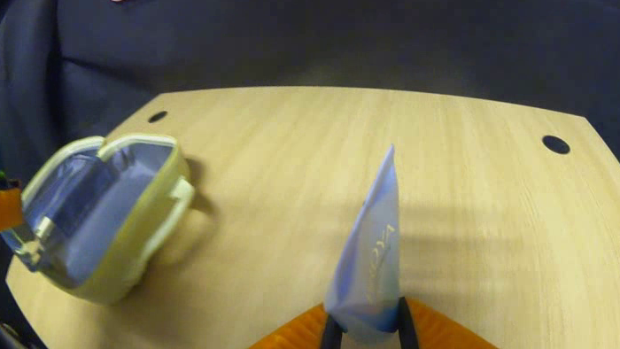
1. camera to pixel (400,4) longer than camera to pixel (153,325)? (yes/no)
Yes.
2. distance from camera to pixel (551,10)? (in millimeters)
240 mm.
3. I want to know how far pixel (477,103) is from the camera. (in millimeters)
441 mm.
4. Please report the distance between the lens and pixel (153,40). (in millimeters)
534 mm.
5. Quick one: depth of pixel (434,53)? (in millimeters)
406 mm.
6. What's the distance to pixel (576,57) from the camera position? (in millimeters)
278 mm.
